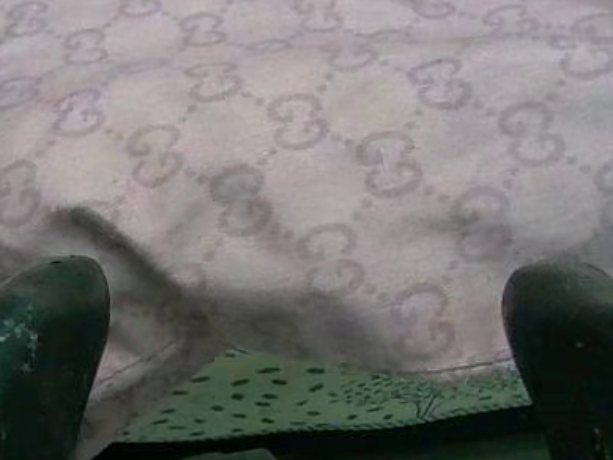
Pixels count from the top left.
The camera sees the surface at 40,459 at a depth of 7.1 centimeters.
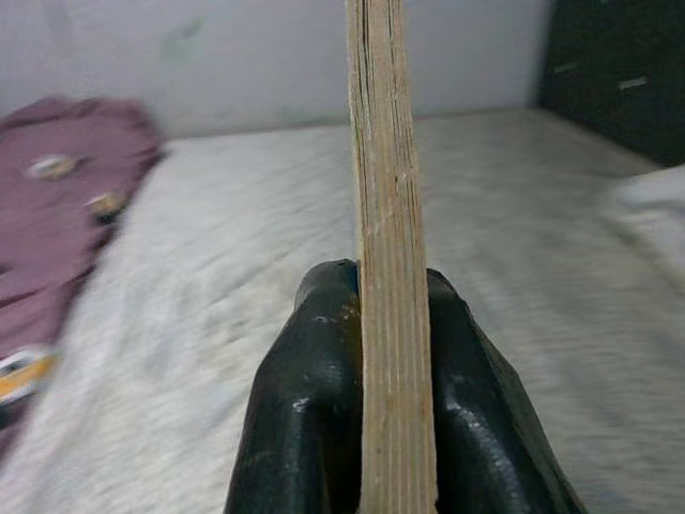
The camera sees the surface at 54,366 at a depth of 59.3 centimeters.
